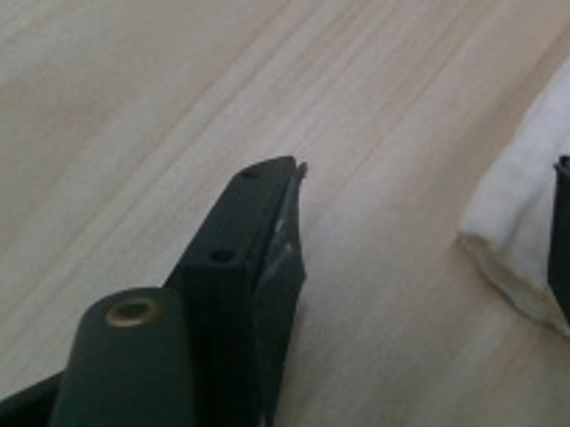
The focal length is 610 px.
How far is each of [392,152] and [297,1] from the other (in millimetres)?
46

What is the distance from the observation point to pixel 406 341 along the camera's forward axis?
0.118 metres

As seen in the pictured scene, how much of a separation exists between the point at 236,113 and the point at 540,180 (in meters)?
0.066

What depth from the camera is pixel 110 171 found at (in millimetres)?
129

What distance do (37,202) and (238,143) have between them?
0.133 ft

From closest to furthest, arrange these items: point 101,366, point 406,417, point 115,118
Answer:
point 101,366 < point 406,417 < point 115,118

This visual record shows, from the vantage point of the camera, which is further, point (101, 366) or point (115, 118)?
point (115, 118)

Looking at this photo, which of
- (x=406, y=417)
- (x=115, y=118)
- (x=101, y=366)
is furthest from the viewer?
(x=115, y=118)

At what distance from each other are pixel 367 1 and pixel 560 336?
0.296 feet

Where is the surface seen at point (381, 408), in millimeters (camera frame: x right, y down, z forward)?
(18, 36, 114)

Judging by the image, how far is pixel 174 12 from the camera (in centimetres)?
14.4

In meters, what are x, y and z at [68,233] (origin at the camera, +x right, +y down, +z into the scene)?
(-0.041, 0.003, 0.124)

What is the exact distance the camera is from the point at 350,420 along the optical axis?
11.3cm

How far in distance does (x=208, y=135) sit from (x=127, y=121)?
17 mm

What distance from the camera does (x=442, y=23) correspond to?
0.145 m

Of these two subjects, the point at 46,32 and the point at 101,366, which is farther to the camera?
the point at 46,32

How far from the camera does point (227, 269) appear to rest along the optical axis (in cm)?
7.2

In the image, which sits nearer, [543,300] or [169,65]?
[543,300]

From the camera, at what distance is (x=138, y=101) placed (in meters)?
0.135

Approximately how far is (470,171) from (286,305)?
0.200 feet

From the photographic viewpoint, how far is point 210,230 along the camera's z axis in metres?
0.081

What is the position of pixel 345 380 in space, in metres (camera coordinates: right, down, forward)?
(0.012, 0.031, 0.115)

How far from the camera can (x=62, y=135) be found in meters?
0.132
